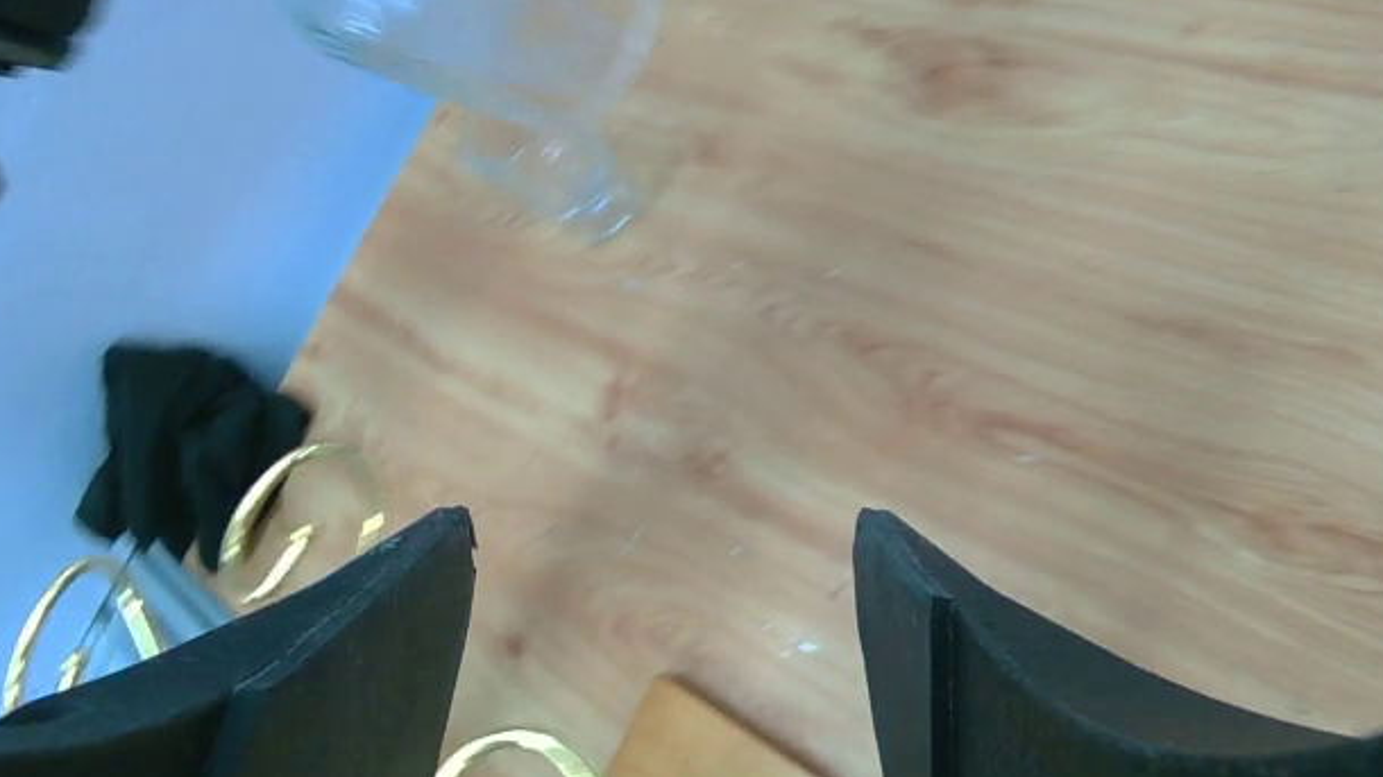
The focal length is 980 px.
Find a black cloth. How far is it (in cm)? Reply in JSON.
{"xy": [202, 427], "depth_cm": 75.7}
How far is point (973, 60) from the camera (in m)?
0.58
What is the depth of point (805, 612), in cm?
52.7
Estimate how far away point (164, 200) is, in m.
0.74
